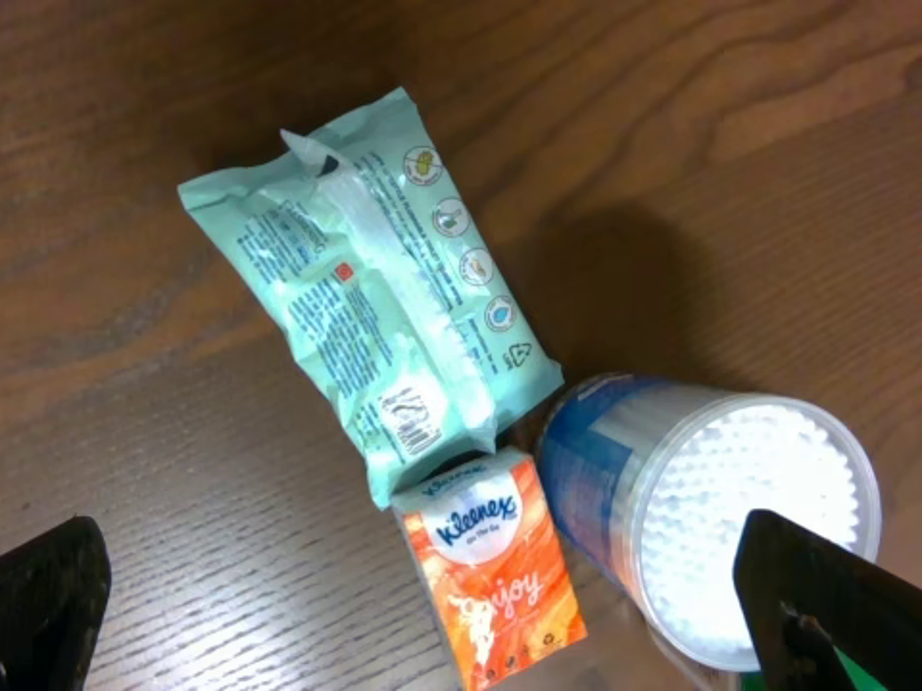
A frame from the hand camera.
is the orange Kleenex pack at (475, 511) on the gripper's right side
Yes
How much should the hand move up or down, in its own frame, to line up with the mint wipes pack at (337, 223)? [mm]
23 millimetres up
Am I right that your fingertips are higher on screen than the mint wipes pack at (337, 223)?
No
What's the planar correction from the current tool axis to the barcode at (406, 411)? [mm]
2 millimetres left; 41 millimetres down
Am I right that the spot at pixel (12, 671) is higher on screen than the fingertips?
No
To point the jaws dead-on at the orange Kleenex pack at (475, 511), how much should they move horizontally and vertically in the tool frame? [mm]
22 millimetres right; 71 millimetres down
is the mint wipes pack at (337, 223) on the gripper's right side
No
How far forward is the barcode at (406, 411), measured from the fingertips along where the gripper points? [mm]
117 millimetres
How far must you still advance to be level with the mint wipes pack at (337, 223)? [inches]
5.0 inches
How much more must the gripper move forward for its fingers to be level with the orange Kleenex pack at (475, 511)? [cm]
10.0 centimetres
